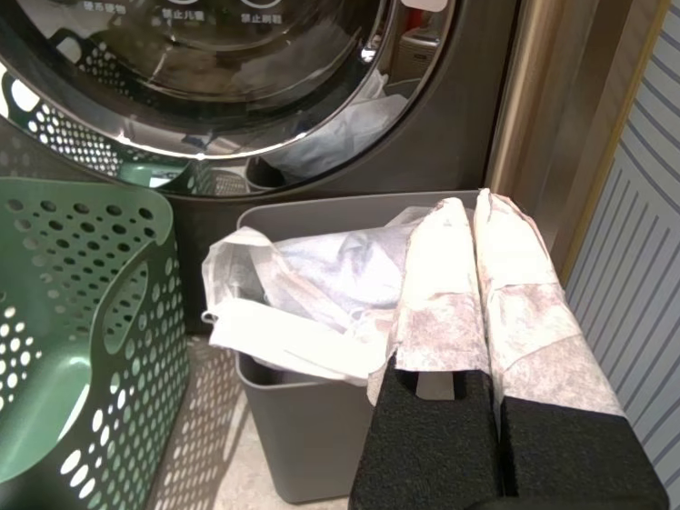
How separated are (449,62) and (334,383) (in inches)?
14.12

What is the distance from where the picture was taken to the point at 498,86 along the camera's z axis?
2.188ft

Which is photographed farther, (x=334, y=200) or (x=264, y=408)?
(x=334, y=200)

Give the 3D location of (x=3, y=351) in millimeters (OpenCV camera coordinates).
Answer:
(-442, 127, 846)

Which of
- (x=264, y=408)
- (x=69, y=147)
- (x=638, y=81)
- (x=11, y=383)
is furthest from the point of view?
(x=11, y=383)

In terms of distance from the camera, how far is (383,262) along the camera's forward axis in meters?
0.623

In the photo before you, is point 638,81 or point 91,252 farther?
point 91,252

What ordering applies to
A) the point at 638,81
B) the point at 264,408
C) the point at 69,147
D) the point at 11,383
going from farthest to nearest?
the point at 11,383 > the point at 69,147 > the point at 264,408 > the point at 638,81

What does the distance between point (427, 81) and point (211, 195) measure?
0.967 feet

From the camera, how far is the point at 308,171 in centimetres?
71.2

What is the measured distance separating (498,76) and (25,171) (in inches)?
22.40

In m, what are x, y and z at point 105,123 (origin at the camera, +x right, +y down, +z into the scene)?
(-0.253, -0.145, 0.675)

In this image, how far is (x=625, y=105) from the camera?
28.2 cm

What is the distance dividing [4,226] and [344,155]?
1.426ft

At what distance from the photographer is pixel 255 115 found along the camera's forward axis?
679 mm

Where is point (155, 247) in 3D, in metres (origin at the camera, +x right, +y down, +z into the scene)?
(-0.193, -0.009, 0.654)

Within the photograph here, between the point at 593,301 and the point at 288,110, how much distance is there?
0.446 m

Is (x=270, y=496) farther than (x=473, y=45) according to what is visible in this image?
Yes

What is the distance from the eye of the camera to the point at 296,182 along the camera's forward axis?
0.722m

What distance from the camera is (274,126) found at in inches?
26.97

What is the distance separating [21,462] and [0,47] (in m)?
0.524

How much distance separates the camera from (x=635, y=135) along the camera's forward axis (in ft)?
0.883

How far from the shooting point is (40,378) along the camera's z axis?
0.907 metres
